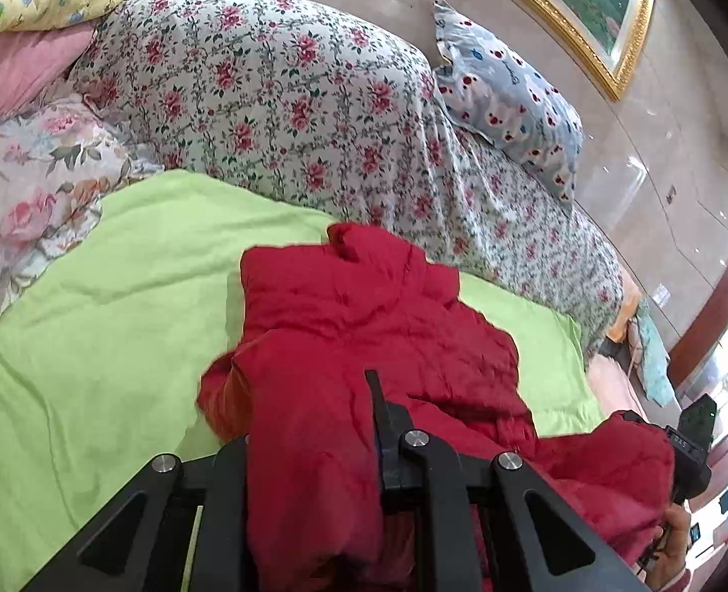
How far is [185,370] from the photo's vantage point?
27.2 centimetres

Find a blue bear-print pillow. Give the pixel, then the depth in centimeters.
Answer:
(511, 100), 49.5 centimeters

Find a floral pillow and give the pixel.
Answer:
(23,196)

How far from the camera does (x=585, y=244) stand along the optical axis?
0.826m

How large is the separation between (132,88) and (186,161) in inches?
7.31

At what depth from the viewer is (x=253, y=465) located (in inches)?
2.76

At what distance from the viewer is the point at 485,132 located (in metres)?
0.557

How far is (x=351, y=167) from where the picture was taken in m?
0.514

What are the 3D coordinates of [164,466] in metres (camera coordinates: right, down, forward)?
(-0.052, 0.046, 0.061)

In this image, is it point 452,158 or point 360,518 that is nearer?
point 360,518

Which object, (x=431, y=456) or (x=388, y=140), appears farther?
(x=388, y=140)

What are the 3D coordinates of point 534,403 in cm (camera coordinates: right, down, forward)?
(33.7, 20.6, 51.5)

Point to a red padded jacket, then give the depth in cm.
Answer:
[375,321], 35.4 cm

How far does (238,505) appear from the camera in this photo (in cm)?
5.5

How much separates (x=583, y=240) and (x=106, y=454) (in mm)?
1181

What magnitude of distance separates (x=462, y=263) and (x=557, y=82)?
1.925 feet

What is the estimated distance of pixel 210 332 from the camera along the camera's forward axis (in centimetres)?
32.2

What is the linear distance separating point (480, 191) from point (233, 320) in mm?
548

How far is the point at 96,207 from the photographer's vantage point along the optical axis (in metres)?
0.307

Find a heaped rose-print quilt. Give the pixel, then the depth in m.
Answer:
(275, 95), 0.403 m

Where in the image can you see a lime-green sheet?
[99,347]

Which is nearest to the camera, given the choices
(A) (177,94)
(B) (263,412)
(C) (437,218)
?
(B) (263,412)
